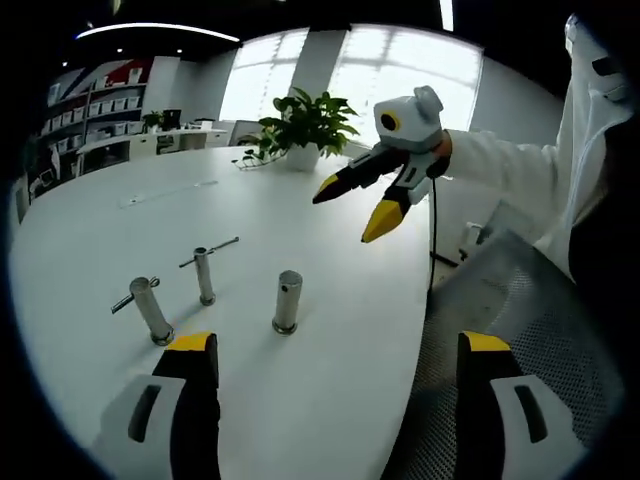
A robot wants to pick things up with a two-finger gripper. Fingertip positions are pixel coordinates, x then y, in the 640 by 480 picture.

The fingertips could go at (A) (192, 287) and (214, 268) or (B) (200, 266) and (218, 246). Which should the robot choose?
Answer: A

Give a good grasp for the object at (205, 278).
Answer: [[187, 279], [221, 274]]

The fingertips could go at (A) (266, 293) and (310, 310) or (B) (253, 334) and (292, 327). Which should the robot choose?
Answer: A

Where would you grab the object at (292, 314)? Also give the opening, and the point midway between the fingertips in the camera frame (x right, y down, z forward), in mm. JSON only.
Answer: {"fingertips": [[256, 293], [319, 313]], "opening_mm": 61, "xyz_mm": [-42, 54, 182]}

